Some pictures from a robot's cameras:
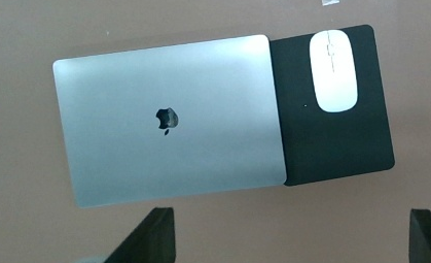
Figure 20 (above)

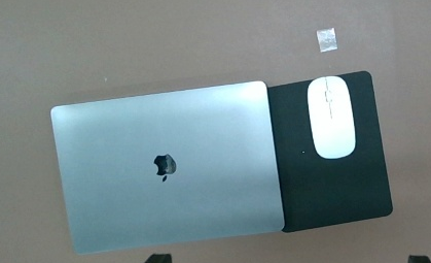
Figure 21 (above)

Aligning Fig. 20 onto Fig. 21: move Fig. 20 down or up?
down
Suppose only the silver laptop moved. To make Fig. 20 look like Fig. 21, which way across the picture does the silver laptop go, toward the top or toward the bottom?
toward the bottom
